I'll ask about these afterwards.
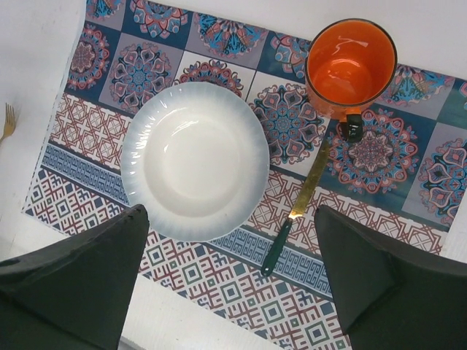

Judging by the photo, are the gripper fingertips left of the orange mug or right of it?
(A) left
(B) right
A
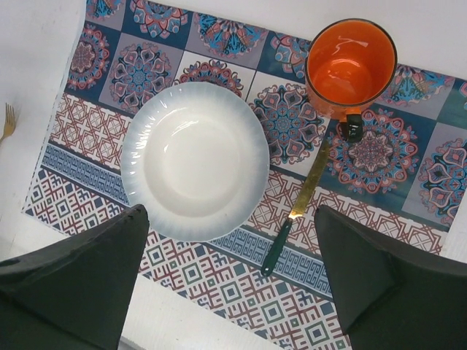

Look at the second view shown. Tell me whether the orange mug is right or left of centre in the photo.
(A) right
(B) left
A
